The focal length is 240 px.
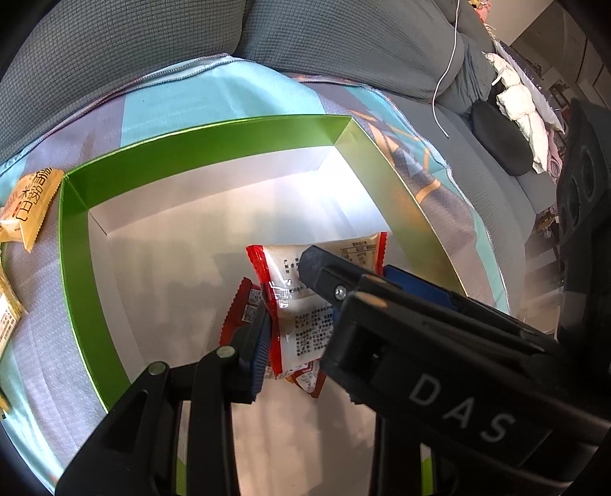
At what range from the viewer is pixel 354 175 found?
182 millimetres

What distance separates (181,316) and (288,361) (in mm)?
73

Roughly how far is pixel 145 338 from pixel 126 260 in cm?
5.4

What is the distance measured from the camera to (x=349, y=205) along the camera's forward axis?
0.656 ft

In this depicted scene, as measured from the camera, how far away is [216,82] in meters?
0.23

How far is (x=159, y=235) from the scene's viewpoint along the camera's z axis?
140mm

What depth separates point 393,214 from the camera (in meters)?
0.17

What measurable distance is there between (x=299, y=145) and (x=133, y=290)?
15.8 cm

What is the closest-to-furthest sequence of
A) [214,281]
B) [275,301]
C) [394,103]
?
[275,301] < [214,281] < [394,103]

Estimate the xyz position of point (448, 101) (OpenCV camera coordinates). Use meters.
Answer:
(0.529, -0.550, 0.618)

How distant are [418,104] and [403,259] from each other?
539mm

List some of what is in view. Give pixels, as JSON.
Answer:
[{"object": "green-walled box", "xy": [72, 275]}]

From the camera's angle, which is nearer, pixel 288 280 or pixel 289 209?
pixel 288 280

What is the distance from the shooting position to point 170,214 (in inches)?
5.85

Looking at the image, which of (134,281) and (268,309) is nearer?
(268,309)

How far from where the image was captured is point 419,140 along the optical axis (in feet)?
1.12

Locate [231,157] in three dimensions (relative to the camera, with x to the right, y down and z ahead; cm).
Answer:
(-4.9, -6.0, 14.0)

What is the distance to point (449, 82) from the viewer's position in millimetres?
474
